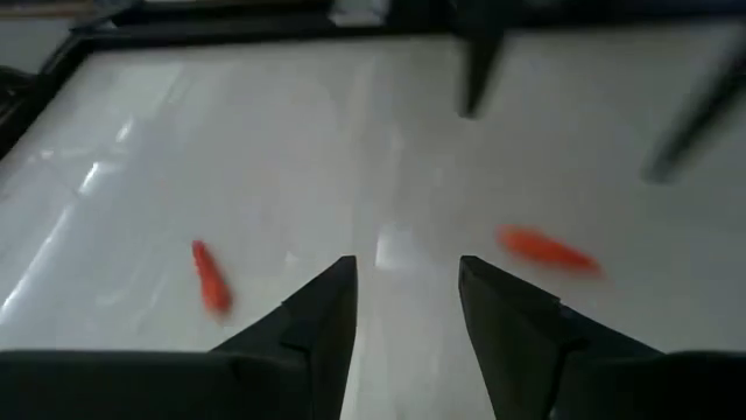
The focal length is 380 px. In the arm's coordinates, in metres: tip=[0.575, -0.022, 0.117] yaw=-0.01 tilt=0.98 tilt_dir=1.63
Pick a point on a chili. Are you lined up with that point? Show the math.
Chili: at (210, 278)
Where the gripper would land if lowered vertically: (418, 371)
Offset right in the image ≈ -0.125 m
Offset up in the image ≈ 0.057 m
Image right, in the arm's axes = (cos(yaw), sin(yaw)) = (cos(-0.01), sin(-0.01)) = (1.000, -0.010)
Image up, in the arm's axes = (-sin(yaw), cos(yaw)) = (0.010, 1.000)
Move = offset right × image right + offset up × image up = -0.125 × (1.000, -0.010) + 0.057 × (0.010, 1.000) = (-0.124, 0.058) m
Goal = tip + move = (0.575, -0.022) + (-0.124, 0.058) = (0.451, 0.036) m
Distance to move = √((-0.124)² + 0.058²) = 0.137 m
Lined up (within 0.02 m)? 0.137 ≥ 0.02, so no
